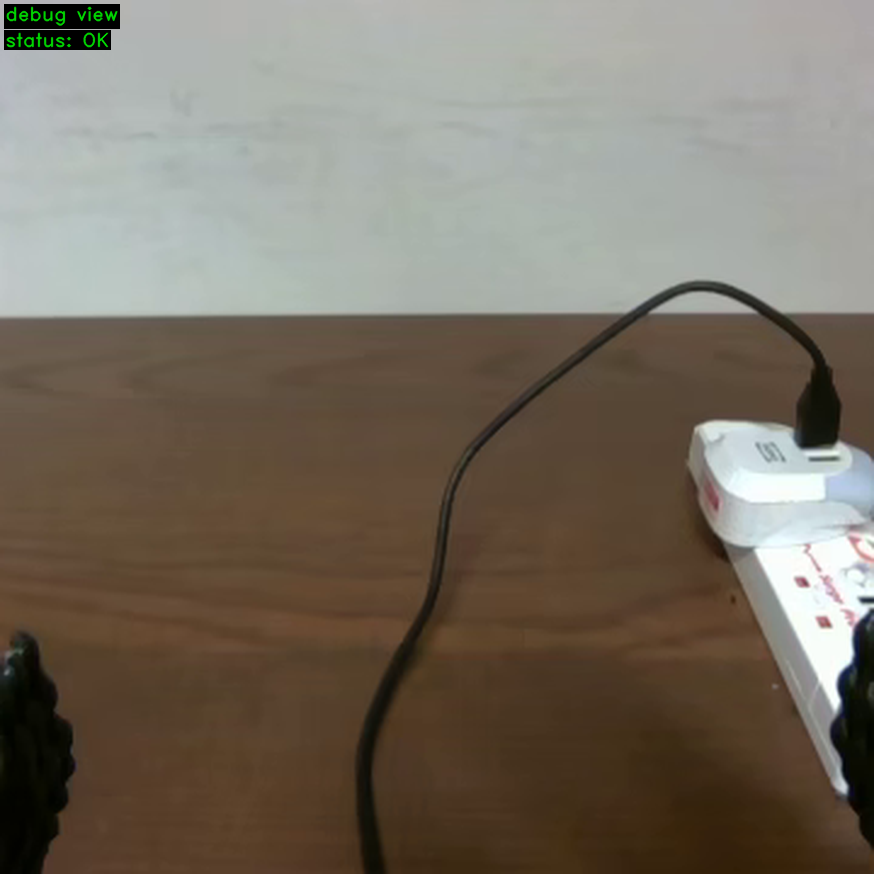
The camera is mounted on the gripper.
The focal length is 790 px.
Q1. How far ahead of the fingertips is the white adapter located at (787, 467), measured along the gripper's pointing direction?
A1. Approximately 218 mm.

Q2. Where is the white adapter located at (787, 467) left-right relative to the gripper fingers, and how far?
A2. Right 144 mm.

